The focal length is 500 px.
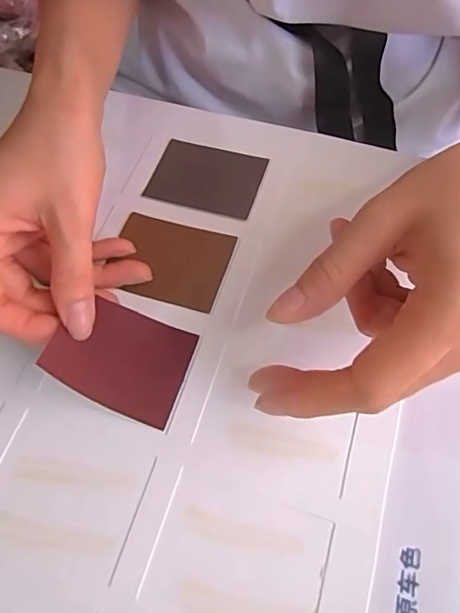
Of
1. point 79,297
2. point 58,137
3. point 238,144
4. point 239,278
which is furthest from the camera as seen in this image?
point 238,144

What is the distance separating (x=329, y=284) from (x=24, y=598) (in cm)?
18.1

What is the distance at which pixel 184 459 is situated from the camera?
0.243 m

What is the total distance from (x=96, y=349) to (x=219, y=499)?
89 mm

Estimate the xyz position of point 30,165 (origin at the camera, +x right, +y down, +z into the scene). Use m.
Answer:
(-0.090, -0.065, 0.220)

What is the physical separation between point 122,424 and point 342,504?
105 millimetres

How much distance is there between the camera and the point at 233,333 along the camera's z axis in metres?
0.263

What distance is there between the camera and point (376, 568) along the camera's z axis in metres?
0.225

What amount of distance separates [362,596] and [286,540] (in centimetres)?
3.5

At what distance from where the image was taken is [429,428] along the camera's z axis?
0.239 m

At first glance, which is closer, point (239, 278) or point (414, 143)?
point (239, 278)

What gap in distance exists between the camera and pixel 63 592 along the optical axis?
231 millimetres

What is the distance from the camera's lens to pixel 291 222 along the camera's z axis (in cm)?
28.7

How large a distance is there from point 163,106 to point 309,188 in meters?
0.124

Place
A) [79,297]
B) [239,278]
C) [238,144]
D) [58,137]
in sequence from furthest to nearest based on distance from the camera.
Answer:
[238,144] > [239,278] > [79,297] > [58,137]

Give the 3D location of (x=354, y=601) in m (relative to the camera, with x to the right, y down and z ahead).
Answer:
(0.051, 0.115, 0.221)

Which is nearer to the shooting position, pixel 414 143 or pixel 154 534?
pixel 154 534

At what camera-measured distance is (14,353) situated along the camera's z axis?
0.269 metres

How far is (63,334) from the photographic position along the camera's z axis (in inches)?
9.77

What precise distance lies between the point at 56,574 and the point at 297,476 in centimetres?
10.9

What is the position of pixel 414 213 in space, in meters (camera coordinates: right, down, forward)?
(0.070, -0.036, 0.182)

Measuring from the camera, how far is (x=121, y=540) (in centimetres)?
23.4

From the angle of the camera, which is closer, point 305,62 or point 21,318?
point 21,318
